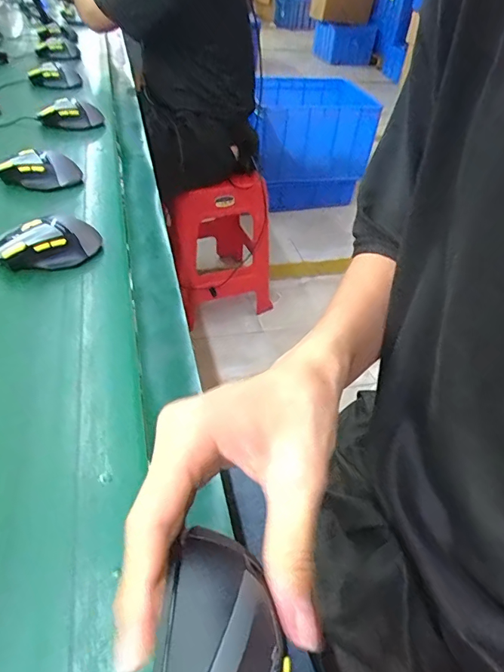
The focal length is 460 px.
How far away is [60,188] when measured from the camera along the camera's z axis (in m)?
0.663

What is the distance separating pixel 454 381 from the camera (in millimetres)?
252

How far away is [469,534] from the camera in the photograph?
0.257 meters

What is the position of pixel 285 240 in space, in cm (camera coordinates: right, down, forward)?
(15.7, -44.7, 212.2)

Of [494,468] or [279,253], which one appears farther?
[279,253]

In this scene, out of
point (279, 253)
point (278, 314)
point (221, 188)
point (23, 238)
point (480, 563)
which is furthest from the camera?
point (279, 253)

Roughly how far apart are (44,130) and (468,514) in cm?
89.3

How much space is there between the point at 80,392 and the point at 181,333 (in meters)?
0.109

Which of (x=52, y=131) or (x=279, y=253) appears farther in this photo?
(x=279, y=253)

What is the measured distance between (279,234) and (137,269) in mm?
1638

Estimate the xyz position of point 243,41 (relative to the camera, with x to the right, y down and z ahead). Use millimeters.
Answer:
(-24, -814, 1252)

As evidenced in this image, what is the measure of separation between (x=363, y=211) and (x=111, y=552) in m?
0.326

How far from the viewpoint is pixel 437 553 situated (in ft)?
0.878

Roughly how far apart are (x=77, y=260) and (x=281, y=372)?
0.380 m

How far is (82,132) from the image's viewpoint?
33.04 inches

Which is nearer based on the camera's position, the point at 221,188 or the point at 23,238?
the point at 23,238

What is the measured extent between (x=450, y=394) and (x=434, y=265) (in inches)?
3.00

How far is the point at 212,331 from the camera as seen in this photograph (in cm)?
151.4

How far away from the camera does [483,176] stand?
0.741ft

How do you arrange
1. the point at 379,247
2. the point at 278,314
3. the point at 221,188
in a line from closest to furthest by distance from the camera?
the point at 379,247, the point at 221,188, the point at 278,314

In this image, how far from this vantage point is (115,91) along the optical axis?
1.012 m

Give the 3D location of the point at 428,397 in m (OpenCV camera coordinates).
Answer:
(0.106, 0.037, 0.273)

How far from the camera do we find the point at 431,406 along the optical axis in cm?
27.2
